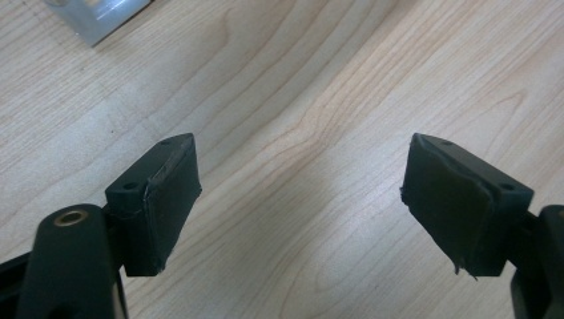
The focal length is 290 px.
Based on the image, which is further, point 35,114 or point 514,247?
point 35,114

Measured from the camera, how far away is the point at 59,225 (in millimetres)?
66

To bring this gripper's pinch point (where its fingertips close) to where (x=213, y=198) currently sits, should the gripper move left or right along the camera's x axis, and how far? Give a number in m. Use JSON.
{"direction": "left", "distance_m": 0.036}

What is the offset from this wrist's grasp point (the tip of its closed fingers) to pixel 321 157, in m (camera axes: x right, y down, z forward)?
(0.014, 0.004, 0.033)

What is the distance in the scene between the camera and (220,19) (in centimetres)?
14.3

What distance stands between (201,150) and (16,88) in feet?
0.283

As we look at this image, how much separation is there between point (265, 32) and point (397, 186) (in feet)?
0.332

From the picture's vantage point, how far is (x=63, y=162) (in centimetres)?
12.7

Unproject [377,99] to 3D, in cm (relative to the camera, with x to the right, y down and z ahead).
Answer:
(4.8, -3.1, 14.7)

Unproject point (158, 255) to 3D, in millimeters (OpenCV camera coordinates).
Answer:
(-32, 25, 75)

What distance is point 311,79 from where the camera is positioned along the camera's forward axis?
0.144 meters

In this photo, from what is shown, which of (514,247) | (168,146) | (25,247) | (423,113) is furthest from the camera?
(423,113)

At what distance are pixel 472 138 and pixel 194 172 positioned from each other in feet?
0.460

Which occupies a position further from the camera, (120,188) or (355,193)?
(355,193)

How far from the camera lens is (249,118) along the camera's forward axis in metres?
0.139

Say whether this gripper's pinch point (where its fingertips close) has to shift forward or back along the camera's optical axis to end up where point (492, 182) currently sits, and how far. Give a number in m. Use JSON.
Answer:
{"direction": "back", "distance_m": 0.039}

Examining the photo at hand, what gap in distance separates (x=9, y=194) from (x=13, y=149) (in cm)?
2.0

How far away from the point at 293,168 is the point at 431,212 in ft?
0.213

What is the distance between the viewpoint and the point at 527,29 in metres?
0.162

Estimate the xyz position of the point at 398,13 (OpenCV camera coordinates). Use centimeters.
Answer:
(6.3, -7.9, 15.4)

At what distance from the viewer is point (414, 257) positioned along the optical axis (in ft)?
0.457

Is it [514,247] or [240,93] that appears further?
[240,93]

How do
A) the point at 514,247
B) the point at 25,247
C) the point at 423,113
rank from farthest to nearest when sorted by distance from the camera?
1. the point at 423,113
2. the point at 25,247
3. the point at 514,247

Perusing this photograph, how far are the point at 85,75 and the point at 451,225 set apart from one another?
159 millimetres

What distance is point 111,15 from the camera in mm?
129

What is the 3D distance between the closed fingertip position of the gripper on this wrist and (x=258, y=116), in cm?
3.9

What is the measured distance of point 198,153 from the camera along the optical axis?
134 mm
